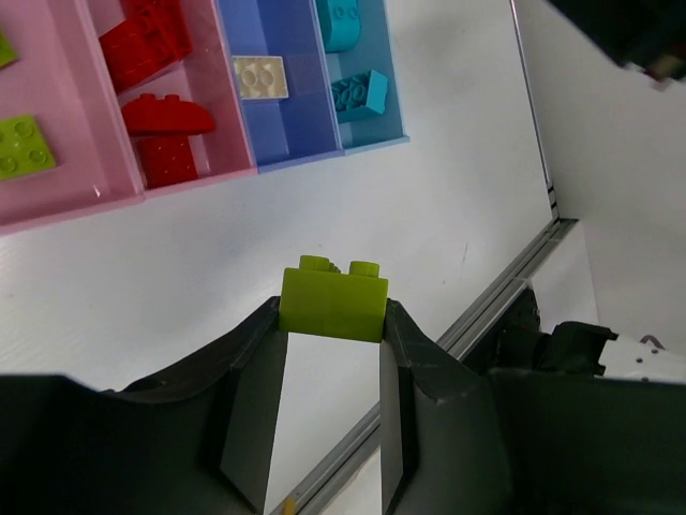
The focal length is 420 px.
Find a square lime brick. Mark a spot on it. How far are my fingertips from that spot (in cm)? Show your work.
Where the fingertips would meet: at (325, 308), depth ≈ 14.9 cm
Square lime brick: at (325, 303), depth ≈ 12.8 cm
Ahead = object depth - fingertip depth = 12.8 - 14.9 = -2.1 cm
Right of the fingertips ≈ 0.1 cm
Down from the fingertips ≈ -0.4 cm
Total distance = √(ahead² + right² + down²) = √((-2.1)² + 0.1² + (-0.4)²) = 2.1 cm
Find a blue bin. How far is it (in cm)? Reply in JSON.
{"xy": [294, 131], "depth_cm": 35.6}
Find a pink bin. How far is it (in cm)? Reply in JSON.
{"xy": [58, 83], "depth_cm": 26.4}
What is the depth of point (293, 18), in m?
0.314
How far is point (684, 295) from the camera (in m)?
0.673
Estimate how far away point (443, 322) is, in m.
0.533
